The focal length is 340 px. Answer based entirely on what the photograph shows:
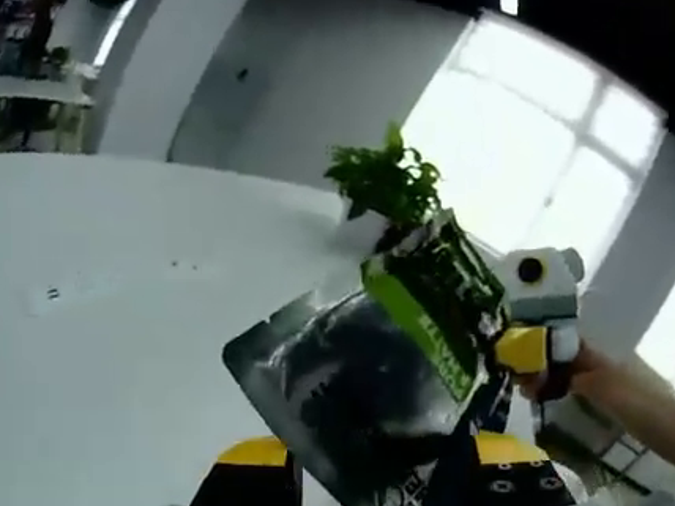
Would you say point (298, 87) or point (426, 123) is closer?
point (426, 123)

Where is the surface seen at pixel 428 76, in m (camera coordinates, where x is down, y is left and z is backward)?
(-1.345, -0.635, -2.198)

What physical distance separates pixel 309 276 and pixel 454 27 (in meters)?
2.519

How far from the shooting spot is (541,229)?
198.6 cm

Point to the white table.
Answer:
(57,379)

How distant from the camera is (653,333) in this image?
155.8 cm

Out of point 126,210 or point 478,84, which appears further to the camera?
point 478,84

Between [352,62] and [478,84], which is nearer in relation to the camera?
[478,84]

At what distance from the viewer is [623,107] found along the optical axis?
1615 mm

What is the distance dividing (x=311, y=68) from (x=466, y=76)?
4.046ft

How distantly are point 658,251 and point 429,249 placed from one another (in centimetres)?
261.8

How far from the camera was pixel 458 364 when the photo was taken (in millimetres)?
127

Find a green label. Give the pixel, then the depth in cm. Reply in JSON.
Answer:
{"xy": [429, 322], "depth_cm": 12.7}

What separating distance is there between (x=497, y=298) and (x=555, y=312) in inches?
4.88

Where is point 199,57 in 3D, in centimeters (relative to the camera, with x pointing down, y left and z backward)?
(-153.5, 109.4, -211.8)

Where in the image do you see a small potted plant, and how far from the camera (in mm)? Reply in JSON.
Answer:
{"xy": [385, 186], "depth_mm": 931}

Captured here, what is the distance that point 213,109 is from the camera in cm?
280.5

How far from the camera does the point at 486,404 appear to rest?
0.132 metres

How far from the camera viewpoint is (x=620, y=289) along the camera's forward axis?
5.596 feet

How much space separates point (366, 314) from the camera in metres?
0.112
